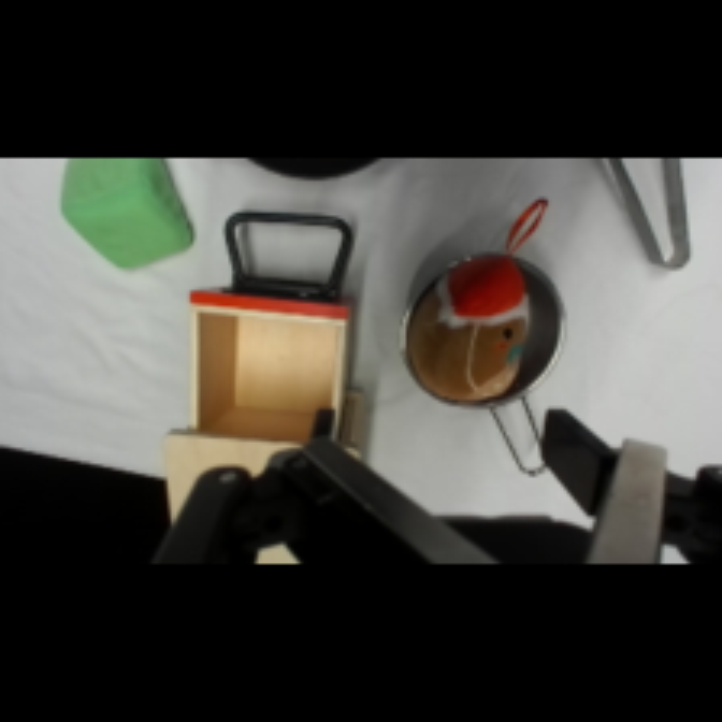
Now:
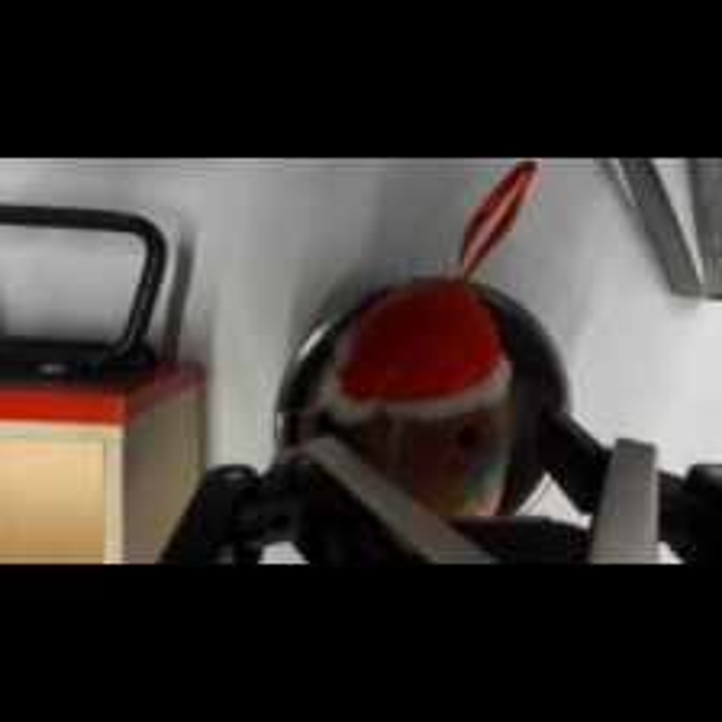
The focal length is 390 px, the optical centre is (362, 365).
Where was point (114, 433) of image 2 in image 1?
[342, 323]
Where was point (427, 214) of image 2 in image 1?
[491, 213]
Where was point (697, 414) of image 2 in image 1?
[666, 344]
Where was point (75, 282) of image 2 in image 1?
[293, 252]
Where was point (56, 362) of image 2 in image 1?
[303, 291]
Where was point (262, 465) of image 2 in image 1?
[383, 360]
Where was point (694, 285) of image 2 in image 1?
[661, 259]
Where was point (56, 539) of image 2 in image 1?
[273, 392]
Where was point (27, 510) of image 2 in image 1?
[260, 375]
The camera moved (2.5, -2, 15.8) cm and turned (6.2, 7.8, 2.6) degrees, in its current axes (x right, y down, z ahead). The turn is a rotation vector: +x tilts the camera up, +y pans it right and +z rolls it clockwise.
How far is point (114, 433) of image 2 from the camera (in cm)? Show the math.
Match in image 1: (342, 323)
Lens distortion: small
Corrected for the turn = (342, 323) rotated by (-6.2, -7.8, -2.6) degrees = (287, 367)
Disparity in x = 287 - 114 = 173 px
Pixels from centre = 287 - 362 = -75 px
Depth = (focal length * move right - pixels from centre * move ahead) / disparity = (390 * 2.5 - (-75) * 15.8) / 173 = (975 - (-1185)) / 173 = 2160 / 173 = 12.5 cm
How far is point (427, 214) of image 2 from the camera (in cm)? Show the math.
Match in image 1: (491, 213)
Lens distortion: small
Corrected for the turn = (491, 213) rotated by (-6.2, -7.8, -2.6) degrees = (425, 260)
Disparity in y = 260 - 214 = 46 px
Pixels from centre = 260 - 365 = -105 px
Depth = (focal length * move down - pixels from centre * move ahead) / disparity = (390 * (-2) - (-105) * 15.8) / 46 = (-780 - (-1659)) / 46 = 879 / 46 = 19.1 cm
